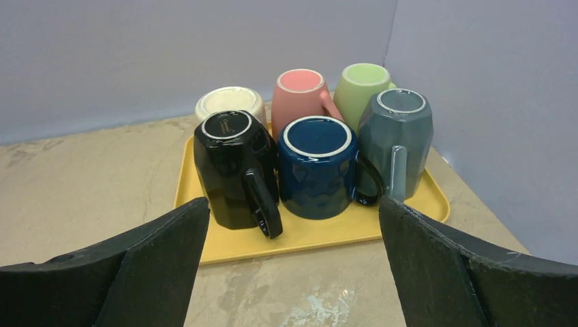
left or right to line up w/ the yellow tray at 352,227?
right
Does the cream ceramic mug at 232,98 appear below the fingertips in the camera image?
no
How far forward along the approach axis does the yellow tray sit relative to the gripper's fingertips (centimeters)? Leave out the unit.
9.1
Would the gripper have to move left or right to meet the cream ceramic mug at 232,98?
left
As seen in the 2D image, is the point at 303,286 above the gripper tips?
no
